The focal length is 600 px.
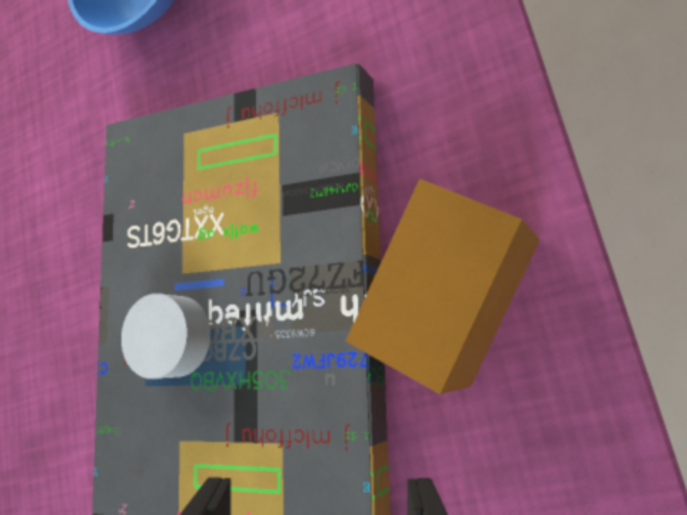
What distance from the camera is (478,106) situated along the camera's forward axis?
0.903ft

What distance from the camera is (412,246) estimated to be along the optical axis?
0.231m

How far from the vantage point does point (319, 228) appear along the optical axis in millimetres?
282

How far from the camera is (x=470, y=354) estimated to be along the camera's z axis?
233 millimetres

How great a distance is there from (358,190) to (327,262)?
3.6 cm

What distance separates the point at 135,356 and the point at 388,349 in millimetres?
136

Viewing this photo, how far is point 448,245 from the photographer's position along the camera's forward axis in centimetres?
22.5

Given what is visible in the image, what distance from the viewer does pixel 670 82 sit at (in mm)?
911

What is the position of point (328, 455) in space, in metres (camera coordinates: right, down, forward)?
(-0.006, 0.087, 0.264)

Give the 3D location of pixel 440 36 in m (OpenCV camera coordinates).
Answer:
(0.047, -0.106, 0.288)

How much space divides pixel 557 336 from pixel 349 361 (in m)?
0.089

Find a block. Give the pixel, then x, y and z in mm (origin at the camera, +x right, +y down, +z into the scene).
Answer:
(442, 288), at (37, 11, 224)

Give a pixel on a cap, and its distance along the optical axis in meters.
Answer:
(165, 336), 0.291 meters

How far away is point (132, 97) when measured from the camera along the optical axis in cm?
37.4

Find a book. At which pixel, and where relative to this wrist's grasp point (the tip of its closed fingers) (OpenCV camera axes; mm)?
(268, 292), offset (-30, -49, 134)

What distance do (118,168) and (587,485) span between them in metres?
0.285

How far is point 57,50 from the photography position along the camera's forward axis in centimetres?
41.0
